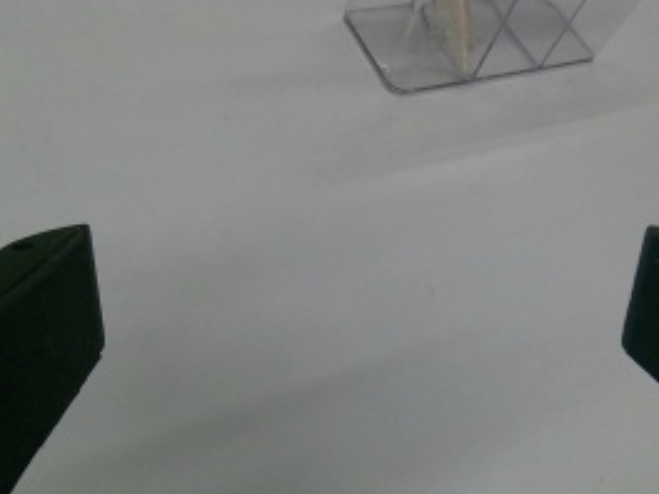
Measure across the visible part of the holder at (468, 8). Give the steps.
Actual span: about 13.5 cm
Opposite edges: (345, 16), (625, 16)
Apparent span = 625 - 345 = 280 px
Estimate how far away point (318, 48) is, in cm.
24.9
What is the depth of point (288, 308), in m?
0.182
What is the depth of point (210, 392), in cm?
16.4
